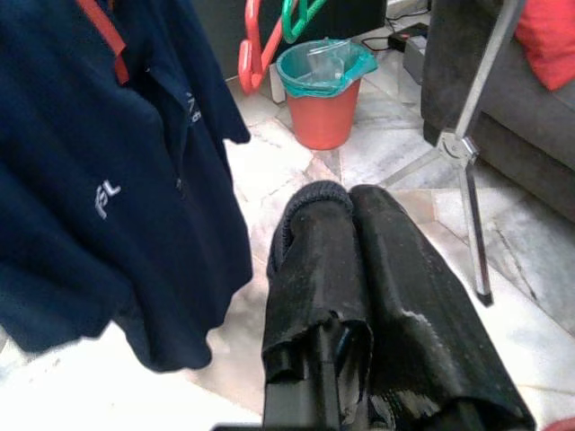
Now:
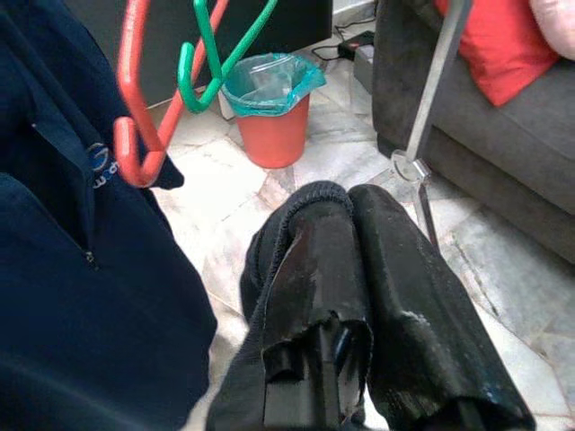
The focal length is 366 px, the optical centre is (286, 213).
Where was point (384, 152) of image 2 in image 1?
[429, 139]
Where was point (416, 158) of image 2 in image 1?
[465, 135]
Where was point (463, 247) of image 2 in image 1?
[504, 233]
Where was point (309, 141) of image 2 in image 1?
[355, 126]
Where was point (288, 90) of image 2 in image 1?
[340, 74]
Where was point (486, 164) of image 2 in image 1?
[535, 149]
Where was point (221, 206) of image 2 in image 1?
[269, 181]
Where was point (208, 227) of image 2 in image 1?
[257, 200]
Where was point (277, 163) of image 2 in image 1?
[324, 145]
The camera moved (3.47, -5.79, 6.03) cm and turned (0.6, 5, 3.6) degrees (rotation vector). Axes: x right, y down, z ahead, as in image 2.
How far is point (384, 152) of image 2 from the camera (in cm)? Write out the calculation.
Same point in image 1: (429, 139)
Lens distortion: small
Corrected for the turn = (429, 139) rotated by (-0.6, -5, -3.6) degrees = (388, 137)
Disparity in y = 137 − 152 = -15 px
Pixels from centre = 137 − 213 = -76 px
Depth = (focal length × move down − pixels from centre × move ahead) ÷ disparity = (366 × (-5.79) − (-76) × 6.03) ÷ (-15) = (-2119.14 − (-458.28)) ÷ (-15) = -1660.86 ÷ (-15) = 110.7 cm
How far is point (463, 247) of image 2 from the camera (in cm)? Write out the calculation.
Same point in image 1: (504, 233)
Lens distortion: small
Corrected for the turn = (504, 233) rotated by (-0.6, -5, -3.6) degrees = (464, 224)
Disparity in y = 224 − 247 = -23 px
Pixels from centre = 224 − 213 = 11 px
Depth = (focal length × move down − pixels from centre × move ahead) ÷ disparity = (366 × (-5.79) − 11 × 6.03) ÷ (-23) = (-2119.14 − 66.33) ÷ (-23) = -2185.47 ÷ (-23) = 95.0 cm
